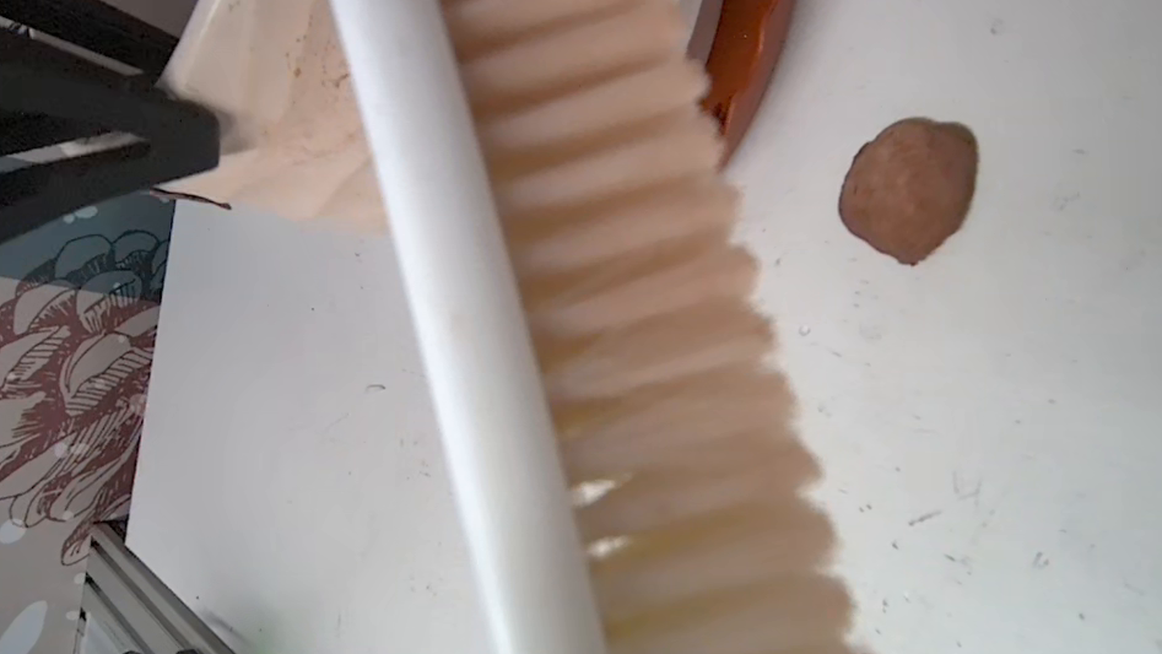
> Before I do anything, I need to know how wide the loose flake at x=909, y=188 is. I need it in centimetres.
Somewhere near 3.9 centimetres.
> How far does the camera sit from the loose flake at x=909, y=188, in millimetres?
Somewhere near 251 millimetres.
